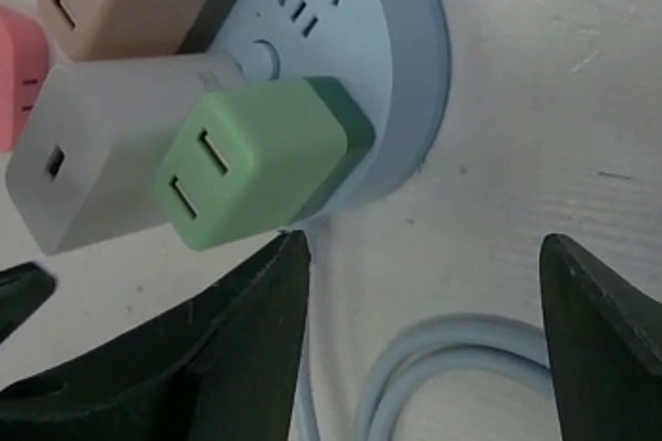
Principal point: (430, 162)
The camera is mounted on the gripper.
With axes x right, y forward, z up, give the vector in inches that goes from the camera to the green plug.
(-1.5, 6.8, 0.1)
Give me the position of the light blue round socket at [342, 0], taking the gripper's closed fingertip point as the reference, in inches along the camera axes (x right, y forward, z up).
(-0.9, 2.2, 2.5)
